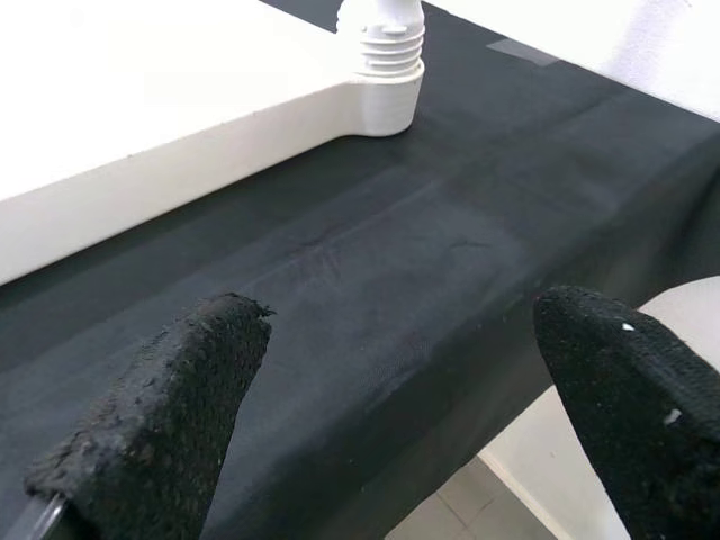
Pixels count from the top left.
(1) Which one is deeper in the image, the surface at x=603, y=262 or the surface at x=205, y=350?
A: the surface at x=603, y=262
B: the surface at x=205, y=350
Solution: A
(2) Estimate the real-world distance between the surface at x=603, y=262 and the surface at x=448, y=242.
A: 97 millimetres
B: 205 millimetres
Solution: A
(3) Can you tell how far the surface at x=282, y=108 is from the camera?
A: 117 millimetres
B: 251 millimetres
Solution: B
